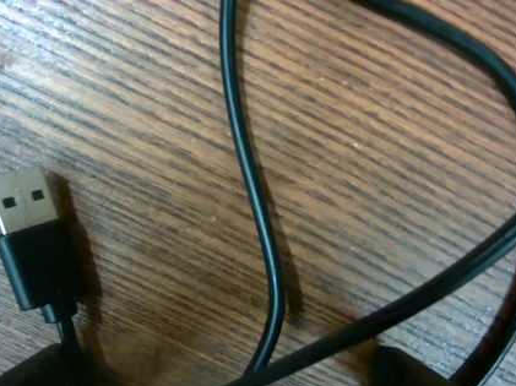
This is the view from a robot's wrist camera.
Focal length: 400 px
The USB plug near <36, 246> lies roughly five centimetres from the fingertips.
